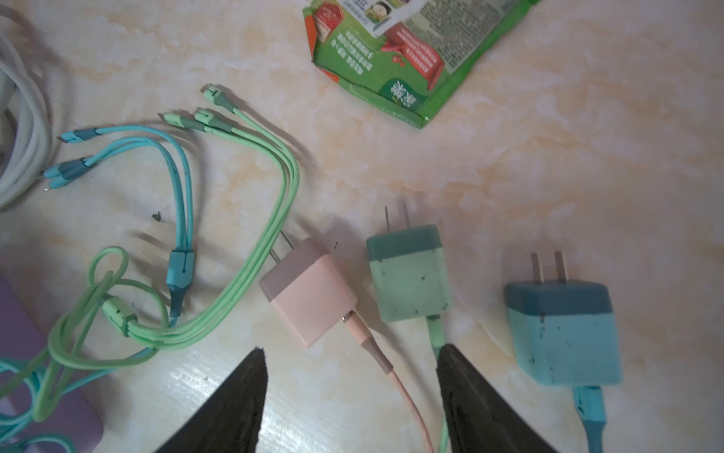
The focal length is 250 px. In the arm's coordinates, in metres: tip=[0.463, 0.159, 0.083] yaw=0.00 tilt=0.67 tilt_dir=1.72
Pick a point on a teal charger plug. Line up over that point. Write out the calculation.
Teal charger plug: at (562, 321)
Spot straight below the gripper: (358, 329)
Gap right in the image ~ 0.101 m
Gap up in the image ~ 0.007 m
Image right, in the arm's axes = (cos(yaw), sin(yaw)) = (cos(0.00), sin(0.00)) = (1.000, 0.000)
Image up, in the arm's axes = (-sin(yaw), cos(yaw)) = (0.000, 1.000)
Move = gap right * image right + gap up * image up = 0.101 * (1.000, 0.000) + 0.007 * (0.000, 1.000) = (0.101, 0.007) m
Target = tip + move = (0.463, 0.159) + (0.101, 0.007) = (0.564, 0.166) m
Distance to move = sqrt(0.101**2 + 0.007**2) = 0.101 m
Lined up before the move (within 0.02 m)? 0.101 >= 0.02, so no
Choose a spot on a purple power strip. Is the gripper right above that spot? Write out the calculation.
Purple power strip: at (74, 420)
Spot straight below the gripper: (358, 329)
Gap right in the image ~ -0.187 m
Gap up in the image ~ -0.059 m
Image right, in the arm's axes = (cos(yaw), sin(yaw)) = (cos(0.00), sin(0.00)) = (1.000, 0.000)
Image up, in the arm's axes = (-sin(yaw), cos(yaw)) = (0.000, 1.000)
Move = gap right * image right + gap up * image up = -0.187 * (1.000, 0.000) + (-0.059) * (0.000, 1.000) = (-0.187, -0.059) m
Target = tip + move = (0.463, 0.159) + (-0.187, -0.059) = (0.276, 0.100) m
Distance to move = sqrt((-0.187)**2 + (-0.059)**2) = 0.196 m
Lined up (within 0.02 m)? 0.196 >= 0.02, so no
